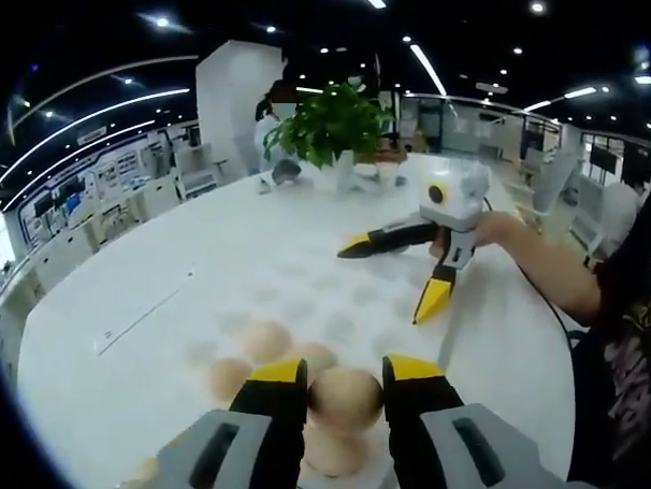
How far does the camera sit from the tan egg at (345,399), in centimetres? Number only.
8.0
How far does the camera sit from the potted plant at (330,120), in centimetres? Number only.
56.6
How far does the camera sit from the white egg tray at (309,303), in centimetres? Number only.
24.1
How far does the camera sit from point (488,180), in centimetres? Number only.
21.9
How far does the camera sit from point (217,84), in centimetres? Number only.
240.9
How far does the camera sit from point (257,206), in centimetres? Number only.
64.7
